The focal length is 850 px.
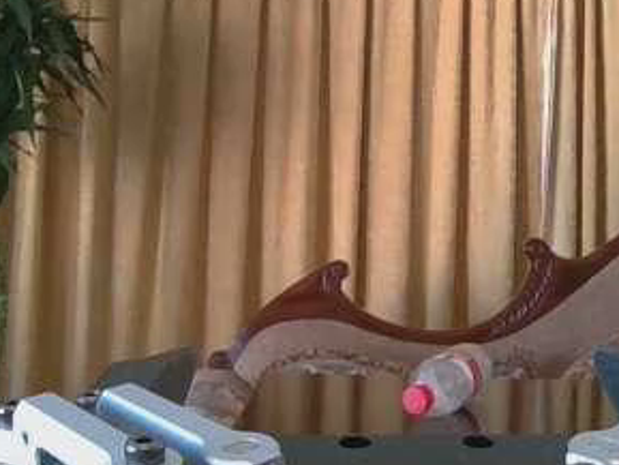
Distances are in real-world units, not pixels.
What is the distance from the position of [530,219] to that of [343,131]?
711mm

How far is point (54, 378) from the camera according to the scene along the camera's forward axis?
2905 mm

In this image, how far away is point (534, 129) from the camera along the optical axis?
2881 millimetres

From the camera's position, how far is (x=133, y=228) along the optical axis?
294.6 centimetres

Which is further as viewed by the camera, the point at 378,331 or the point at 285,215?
the point at 285,215

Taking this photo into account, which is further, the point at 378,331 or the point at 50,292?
the point at 50,292

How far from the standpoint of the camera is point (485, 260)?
288.6 centimetres

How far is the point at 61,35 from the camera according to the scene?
228.4 cm

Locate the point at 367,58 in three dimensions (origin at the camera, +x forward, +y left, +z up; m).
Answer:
(2.913, -0.203, 0.609)

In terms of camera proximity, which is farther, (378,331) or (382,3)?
(382,3)

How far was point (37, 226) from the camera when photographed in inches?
115.51

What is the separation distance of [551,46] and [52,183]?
1794mm

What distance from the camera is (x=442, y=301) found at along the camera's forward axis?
9.585 ft

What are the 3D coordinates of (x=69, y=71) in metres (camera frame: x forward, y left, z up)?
(2.548, 0.719, 0.486)

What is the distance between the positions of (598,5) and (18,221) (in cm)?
216.0

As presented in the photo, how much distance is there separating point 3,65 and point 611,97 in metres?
1.98

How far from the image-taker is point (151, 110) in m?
2.93

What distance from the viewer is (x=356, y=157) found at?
2908mm

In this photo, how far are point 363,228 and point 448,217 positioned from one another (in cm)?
29.7

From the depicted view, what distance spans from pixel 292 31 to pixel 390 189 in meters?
0.65

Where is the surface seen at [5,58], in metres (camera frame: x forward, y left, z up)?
(2.197, 0.785, 0.452)
